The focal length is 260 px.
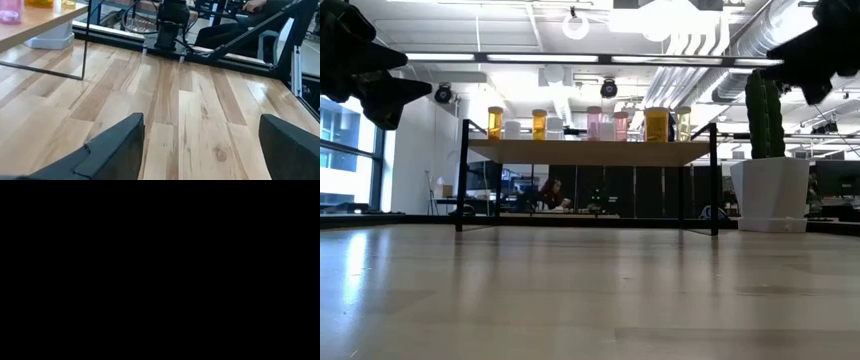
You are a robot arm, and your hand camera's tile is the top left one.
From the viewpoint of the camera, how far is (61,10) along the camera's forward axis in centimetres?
39.1

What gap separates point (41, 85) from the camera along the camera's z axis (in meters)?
0.482

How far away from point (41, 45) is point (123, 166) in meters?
0.629

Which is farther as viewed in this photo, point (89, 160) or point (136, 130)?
point (136, 130)

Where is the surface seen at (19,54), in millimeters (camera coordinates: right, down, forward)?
(-299, -76, 581)

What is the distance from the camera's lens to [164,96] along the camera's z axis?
1.733 ft

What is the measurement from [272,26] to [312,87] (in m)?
0.238

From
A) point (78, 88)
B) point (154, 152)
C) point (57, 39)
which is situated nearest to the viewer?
point (154, 152)

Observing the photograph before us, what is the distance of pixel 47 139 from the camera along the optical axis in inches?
14.11

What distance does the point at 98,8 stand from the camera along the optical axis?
5.892ft

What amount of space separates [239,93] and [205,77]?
0.096m

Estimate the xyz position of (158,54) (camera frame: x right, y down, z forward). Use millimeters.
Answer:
(-3, -103, 738)

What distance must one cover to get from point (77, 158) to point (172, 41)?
2.262 feet

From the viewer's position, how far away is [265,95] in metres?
0.631

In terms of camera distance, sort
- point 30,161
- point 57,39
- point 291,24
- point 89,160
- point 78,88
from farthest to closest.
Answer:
point 291,24, point 57,39, point 78,88, point 30,161, point 89,160

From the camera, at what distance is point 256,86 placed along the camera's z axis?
26.59 inches

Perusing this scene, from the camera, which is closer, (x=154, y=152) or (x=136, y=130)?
(x=136, y=130)

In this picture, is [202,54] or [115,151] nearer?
[115,151]

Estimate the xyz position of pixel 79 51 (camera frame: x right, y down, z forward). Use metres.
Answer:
(-0.199, -0.097, 0.667)

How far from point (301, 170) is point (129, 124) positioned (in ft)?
0.188

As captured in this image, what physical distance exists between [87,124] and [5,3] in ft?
0.630

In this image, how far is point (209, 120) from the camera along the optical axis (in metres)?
0.476

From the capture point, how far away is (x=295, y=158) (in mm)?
76
